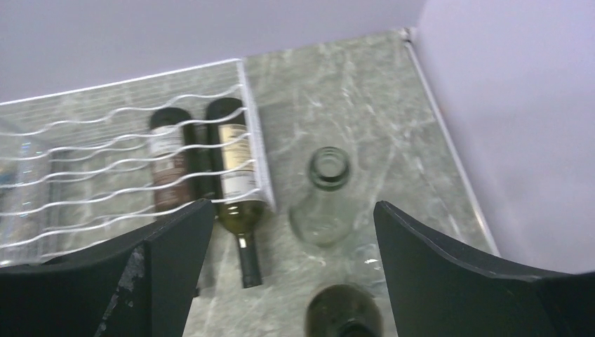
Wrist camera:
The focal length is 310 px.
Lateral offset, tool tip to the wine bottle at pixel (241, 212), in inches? 3.3 inches left
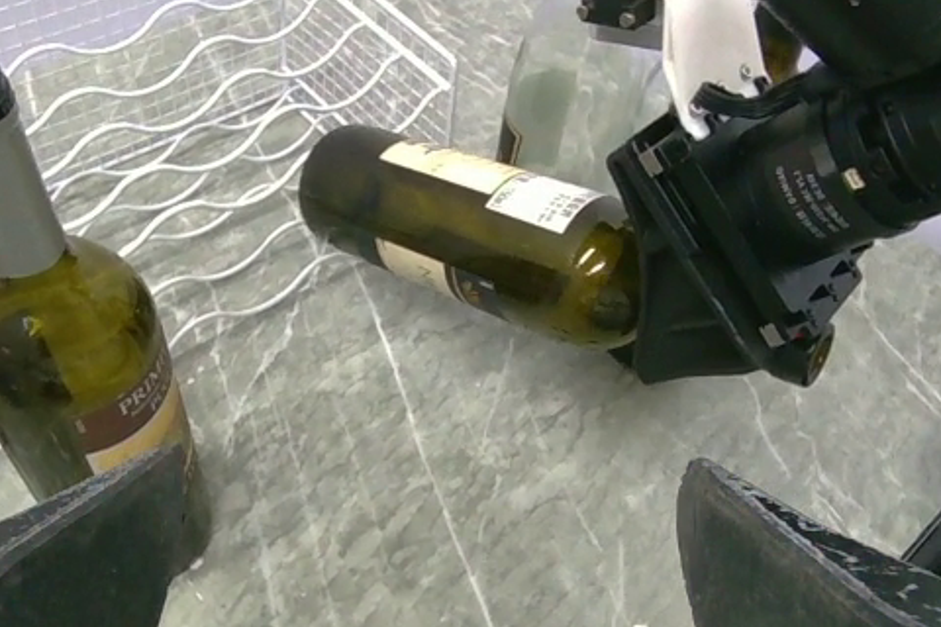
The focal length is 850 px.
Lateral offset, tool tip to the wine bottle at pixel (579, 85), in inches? 2.8 inches right
